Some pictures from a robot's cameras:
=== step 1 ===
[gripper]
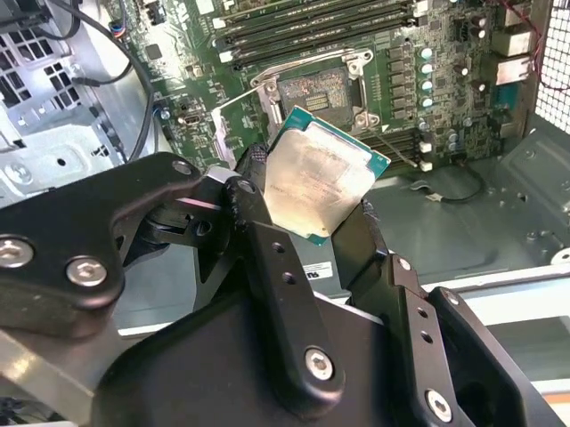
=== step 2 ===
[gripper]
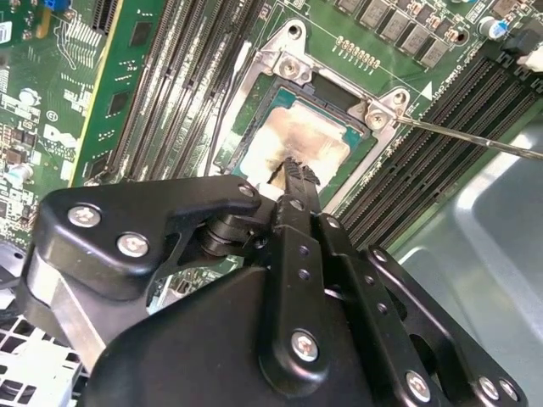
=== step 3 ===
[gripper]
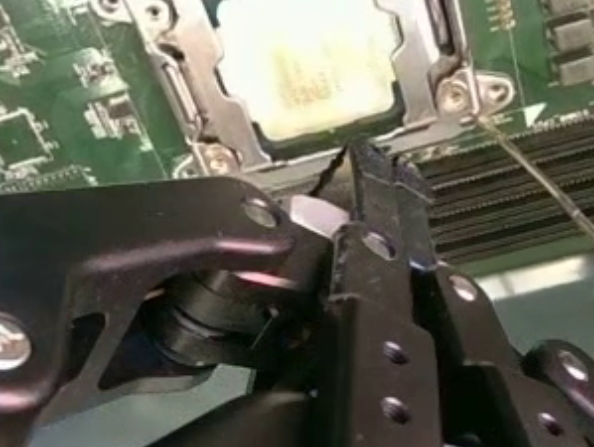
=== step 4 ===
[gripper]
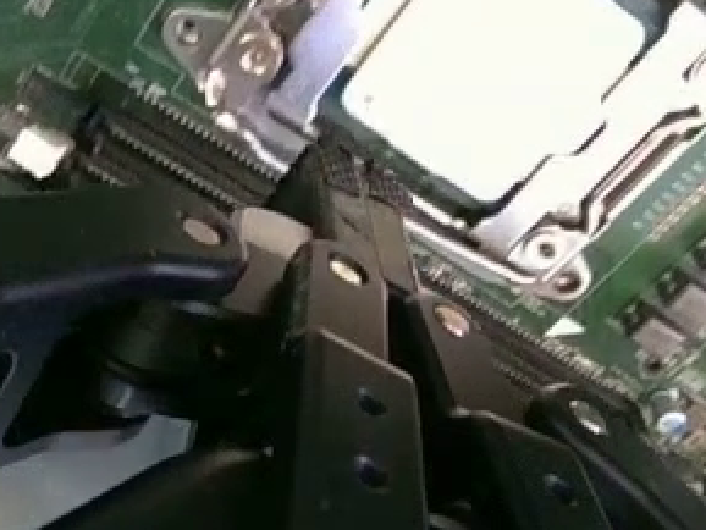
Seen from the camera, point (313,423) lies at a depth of 8.5 cm.
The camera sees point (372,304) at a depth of 11.6 cm.
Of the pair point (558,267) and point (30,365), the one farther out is point (558,267).
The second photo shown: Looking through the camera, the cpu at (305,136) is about 15.6 cm away.
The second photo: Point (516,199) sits 15.6 cm from the camera.
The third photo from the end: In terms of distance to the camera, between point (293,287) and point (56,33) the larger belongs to point (56,33).
